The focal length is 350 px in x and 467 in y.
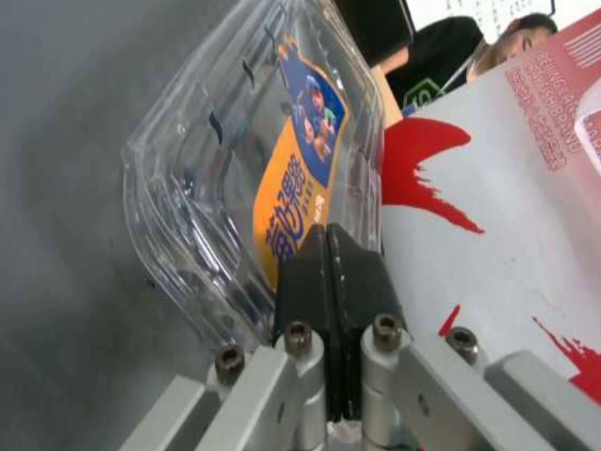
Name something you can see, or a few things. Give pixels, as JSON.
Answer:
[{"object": "lid", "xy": [297, 165]}]

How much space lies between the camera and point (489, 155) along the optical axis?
27.8 cm

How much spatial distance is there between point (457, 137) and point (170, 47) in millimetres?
244

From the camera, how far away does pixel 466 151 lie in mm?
291

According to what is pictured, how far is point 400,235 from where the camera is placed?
0.306m

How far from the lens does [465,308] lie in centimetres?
25.3

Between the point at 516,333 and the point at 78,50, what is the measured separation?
10.30 inches

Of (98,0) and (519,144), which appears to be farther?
(519,144)

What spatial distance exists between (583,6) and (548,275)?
9.216ft

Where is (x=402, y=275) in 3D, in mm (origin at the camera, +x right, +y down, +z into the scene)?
(86, 31, 296)

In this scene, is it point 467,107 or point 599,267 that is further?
point 467,107

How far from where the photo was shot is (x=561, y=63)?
0.284 metres

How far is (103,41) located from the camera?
11.6cm

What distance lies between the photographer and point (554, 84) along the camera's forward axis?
0.276 m

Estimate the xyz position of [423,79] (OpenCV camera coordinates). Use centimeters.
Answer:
(58.9, -52.7, 167.7)

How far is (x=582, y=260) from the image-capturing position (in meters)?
0.216

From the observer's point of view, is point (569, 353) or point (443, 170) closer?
point (569, 353)

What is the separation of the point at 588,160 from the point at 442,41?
161.6 centimetres
